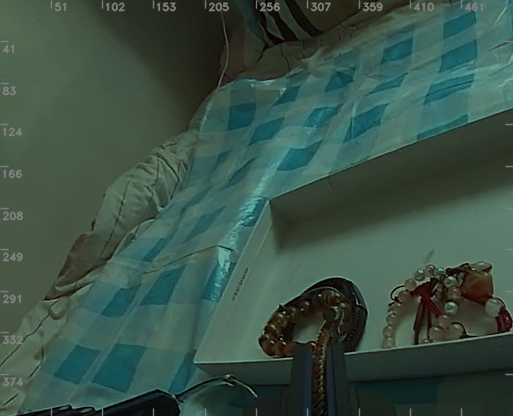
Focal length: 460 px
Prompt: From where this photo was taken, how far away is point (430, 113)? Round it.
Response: 0.43 m from the camera.

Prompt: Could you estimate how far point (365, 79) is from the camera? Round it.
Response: It's 0.69 m away.

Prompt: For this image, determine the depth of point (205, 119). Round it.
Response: Looks like 0.91 m.

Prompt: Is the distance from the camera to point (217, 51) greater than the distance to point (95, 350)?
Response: yep

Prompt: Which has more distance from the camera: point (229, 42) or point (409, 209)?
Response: My answer is point (229, 42).

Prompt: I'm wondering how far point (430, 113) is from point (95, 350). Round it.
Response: About 0.48 m.

